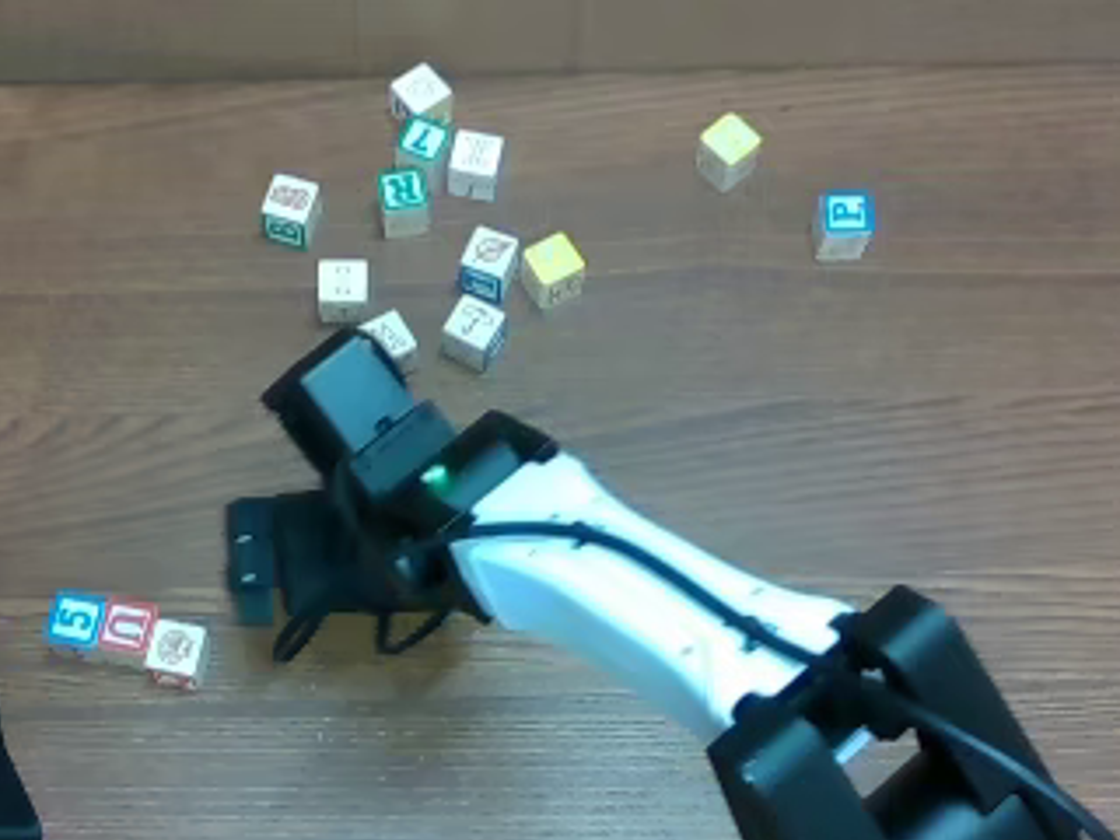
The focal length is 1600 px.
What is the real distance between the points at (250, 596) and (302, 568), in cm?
3.6
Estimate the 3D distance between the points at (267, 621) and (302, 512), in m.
0.062
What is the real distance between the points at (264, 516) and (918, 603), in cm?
41.2
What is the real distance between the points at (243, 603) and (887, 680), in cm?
39.1
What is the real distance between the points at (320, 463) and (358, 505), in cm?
4.9
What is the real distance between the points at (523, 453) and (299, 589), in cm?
20.2
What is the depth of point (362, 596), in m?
0.831
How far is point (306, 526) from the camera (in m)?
0.833
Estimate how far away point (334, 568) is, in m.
0.826
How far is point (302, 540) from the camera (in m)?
0.832
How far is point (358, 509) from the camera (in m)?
0.795
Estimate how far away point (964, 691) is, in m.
0.521
